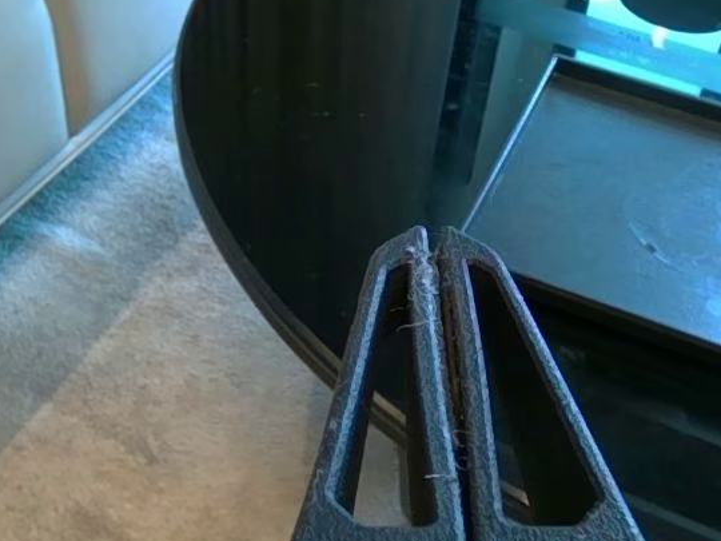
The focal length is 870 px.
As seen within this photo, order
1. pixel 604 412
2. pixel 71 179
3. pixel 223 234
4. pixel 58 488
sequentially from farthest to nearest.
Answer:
pixel 71 179 > pixel 58 488 > pixel 223 234 > pixel 604 412

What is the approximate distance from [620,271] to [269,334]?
0.597m

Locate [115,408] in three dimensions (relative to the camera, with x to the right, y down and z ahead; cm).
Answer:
(-27.3, 15.5, 96.2)

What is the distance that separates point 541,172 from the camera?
0.589 meters

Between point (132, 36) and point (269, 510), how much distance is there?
618 mm

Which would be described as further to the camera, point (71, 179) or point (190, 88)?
point (71, 179)

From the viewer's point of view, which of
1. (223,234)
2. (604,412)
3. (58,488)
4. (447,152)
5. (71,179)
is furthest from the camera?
(71,179)

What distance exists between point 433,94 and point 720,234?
22.6cm

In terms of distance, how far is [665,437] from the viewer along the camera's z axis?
17.61 inches

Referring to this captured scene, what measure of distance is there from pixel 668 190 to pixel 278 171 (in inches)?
10.27

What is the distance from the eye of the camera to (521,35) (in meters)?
0.723

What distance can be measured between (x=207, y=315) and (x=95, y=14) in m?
0.377

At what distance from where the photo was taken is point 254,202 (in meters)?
0.547

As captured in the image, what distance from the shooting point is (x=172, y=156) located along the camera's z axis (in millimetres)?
1273

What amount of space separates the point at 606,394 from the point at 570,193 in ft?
0.538

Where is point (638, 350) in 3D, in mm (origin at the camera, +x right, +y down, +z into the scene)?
(156, 46, 487)

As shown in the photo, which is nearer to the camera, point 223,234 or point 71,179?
point 223,234

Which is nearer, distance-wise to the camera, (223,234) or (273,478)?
(223,234)

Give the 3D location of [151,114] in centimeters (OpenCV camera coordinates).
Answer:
(-31.9, -23.6, 133.6)

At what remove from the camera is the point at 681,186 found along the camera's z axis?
59.0 cm

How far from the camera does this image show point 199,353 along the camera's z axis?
3.361 feet

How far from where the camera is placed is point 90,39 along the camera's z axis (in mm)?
1032

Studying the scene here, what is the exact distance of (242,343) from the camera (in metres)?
1.038
